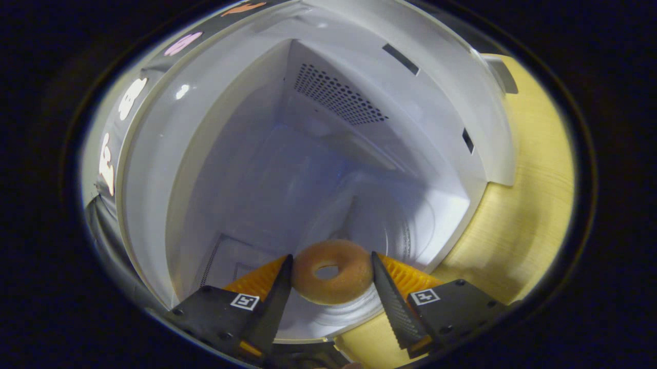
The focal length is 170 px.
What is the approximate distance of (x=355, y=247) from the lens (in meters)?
0.121

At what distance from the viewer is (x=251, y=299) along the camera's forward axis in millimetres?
57

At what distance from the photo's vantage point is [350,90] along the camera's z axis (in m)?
0.069

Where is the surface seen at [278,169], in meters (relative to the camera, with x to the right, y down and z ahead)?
(-0.085, -0.034, 0.264)

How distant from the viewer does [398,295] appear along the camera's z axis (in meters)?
0.065

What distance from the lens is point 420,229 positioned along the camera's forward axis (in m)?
0.131

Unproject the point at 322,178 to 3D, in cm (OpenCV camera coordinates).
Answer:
(-1.2, -1.7, 28.7)

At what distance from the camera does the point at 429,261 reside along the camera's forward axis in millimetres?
108

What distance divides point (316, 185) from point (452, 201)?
21.7 cm

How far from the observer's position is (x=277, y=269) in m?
0.101

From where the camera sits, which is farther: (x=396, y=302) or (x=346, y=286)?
(x=346, y=286)

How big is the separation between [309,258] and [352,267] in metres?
0.034

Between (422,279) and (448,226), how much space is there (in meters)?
0.061

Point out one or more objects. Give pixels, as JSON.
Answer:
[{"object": "wooden table", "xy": [523, 205]}, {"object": "round glass plate", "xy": [410, 241]}, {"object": "open microwave oven", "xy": [462, 102]}]

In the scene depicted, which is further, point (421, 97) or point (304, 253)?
point (304, 253)

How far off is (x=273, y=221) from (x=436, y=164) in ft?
0.862

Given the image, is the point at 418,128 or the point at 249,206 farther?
the point at 249,206

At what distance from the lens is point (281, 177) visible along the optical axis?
0.880 ft
